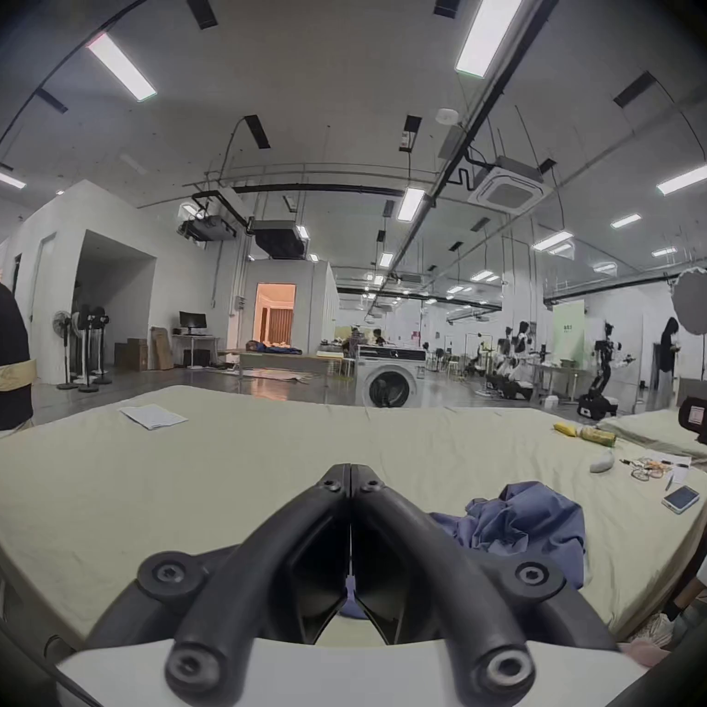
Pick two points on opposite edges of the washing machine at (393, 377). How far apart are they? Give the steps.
Real size ~ 58.3 cm
Endpoints: (355, 375), (423, 379)
Size in pixels = sqrt((423 - 355)**2 + (379 - 375)**2) = 68 px
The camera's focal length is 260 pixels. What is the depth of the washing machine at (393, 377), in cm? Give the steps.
Distance from the camera = focal length * real size / size in pixels = 260 * 58.3 / 68 = 222.9 cm
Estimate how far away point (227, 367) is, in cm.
621.0
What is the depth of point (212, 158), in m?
4.777
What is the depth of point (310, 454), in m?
0.629
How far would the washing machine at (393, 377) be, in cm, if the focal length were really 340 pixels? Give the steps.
Distance from the camera = focal length * real size / size in pixels = 340 * 58.3 / 68 = 291.5 cm
